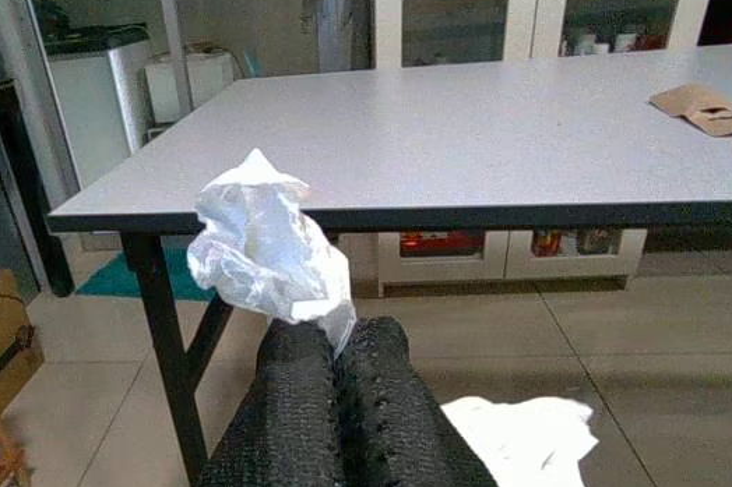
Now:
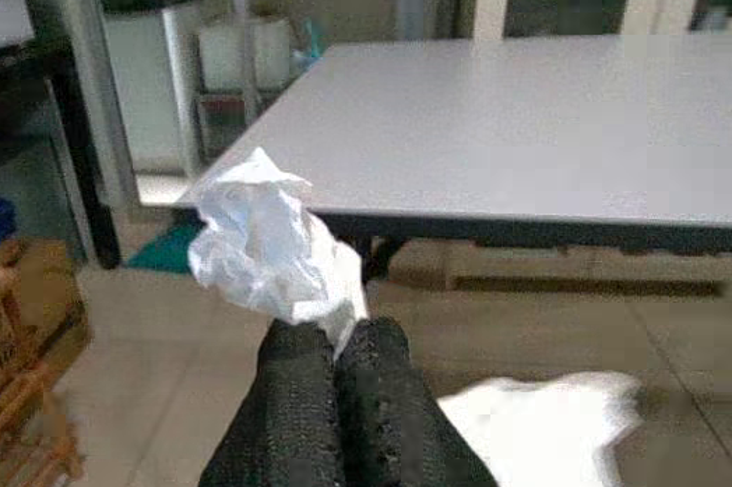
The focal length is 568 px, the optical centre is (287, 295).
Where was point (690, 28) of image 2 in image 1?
[563, 53]
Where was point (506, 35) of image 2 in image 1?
[405, 64]
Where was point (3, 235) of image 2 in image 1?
out of view
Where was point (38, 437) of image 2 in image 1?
out of view
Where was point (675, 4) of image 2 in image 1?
[548, 33]
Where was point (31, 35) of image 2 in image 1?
out of view
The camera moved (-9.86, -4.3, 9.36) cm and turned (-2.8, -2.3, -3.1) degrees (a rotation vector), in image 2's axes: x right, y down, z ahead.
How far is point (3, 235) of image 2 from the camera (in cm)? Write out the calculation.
Match in image 1: out of view, so can't triangulate
Depth ≈ 115.1 cm
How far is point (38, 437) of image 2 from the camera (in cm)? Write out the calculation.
Match in image 1: out of view, so can't triangulate
Depth ≈ 113.3 cm
